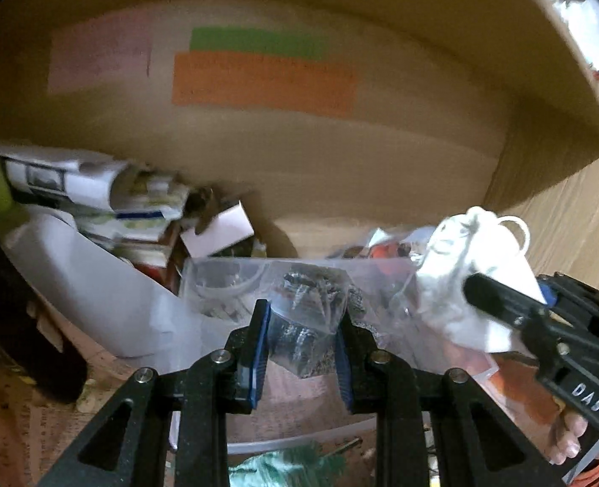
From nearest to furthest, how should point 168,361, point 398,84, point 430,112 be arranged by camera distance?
1. point 168,361
2. point 398,84
3. point 430,112

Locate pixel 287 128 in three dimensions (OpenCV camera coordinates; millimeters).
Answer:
(-14, -131, 277)

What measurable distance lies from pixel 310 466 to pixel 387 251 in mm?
368

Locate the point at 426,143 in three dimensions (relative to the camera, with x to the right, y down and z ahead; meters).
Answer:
(0.182, -0.143, 0.322)

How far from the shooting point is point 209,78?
222mm

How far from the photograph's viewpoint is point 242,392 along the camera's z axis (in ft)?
0.23

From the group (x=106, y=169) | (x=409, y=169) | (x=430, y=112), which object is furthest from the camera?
(x=409, y=169)

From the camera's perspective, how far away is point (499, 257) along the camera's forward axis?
11.6cm

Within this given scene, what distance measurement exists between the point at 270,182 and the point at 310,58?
0.16 metres

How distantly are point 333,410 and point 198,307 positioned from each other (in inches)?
6.67

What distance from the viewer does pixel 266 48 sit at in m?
0.21

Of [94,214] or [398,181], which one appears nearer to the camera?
[94,214]

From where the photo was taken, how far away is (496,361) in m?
0.25

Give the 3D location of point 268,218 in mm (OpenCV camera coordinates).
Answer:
(-42, -33, 344)

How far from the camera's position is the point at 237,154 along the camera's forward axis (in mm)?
282

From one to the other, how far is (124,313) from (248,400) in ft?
0.61

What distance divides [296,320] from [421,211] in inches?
14.61

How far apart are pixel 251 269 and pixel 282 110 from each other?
0.575ft

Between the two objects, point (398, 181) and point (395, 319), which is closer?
point (395, 319)

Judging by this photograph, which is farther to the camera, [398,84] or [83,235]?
[398,84]

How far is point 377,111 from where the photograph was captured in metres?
0.28

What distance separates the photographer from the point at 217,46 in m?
0.20

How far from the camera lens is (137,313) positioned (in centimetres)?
19.9
